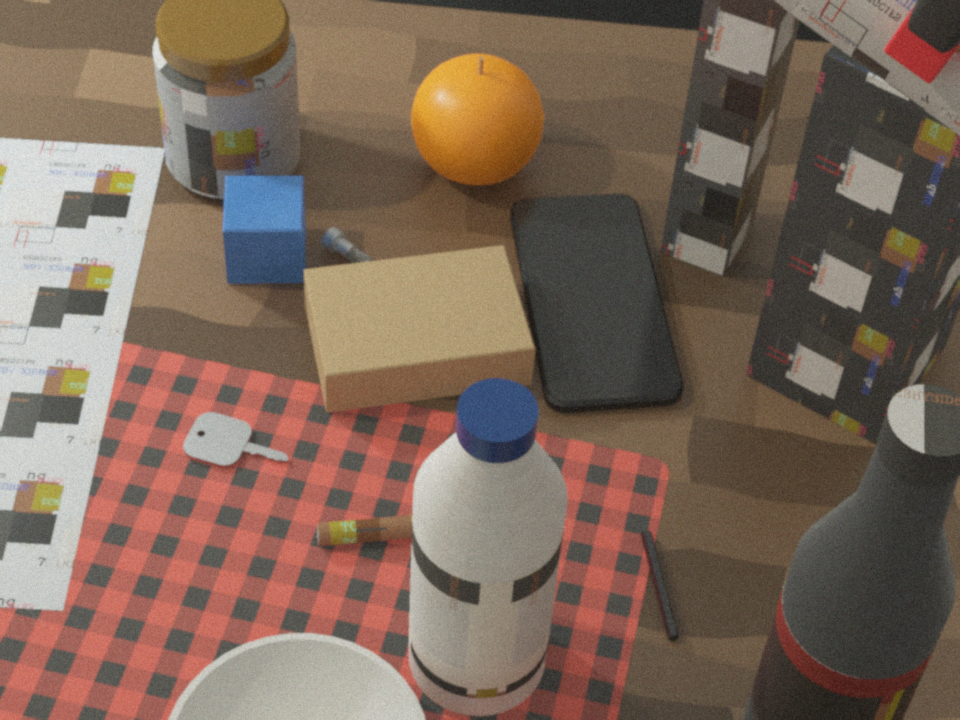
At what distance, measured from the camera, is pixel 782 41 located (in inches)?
33.67

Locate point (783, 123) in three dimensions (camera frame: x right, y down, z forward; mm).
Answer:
(172, -134, 1035)

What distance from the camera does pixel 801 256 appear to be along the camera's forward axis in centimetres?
83.6

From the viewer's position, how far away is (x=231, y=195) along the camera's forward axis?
92.2 centimetres

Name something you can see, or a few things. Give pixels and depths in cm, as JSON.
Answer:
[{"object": "box", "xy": [416, 327], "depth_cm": 88.5}, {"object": "battery", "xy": [364, 530], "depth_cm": 83.0}]

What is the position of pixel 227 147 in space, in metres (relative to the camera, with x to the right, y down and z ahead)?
(-0.130, -0.109, 0.940)

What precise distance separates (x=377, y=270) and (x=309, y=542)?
14.9cm

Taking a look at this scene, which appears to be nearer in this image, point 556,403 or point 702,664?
point 702,664

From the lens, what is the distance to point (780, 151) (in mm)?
1020

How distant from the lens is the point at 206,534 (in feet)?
2.744

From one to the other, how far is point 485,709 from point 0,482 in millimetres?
254

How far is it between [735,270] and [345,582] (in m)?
0.280

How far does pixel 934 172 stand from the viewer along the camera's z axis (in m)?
0.759

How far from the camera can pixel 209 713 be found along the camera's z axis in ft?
2.499

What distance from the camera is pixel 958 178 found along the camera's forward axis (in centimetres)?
75.3

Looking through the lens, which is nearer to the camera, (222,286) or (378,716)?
(378,716)

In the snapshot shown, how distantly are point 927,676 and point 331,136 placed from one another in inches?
17.17

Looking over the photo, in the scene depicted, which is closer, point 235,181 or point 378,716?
point 378,716
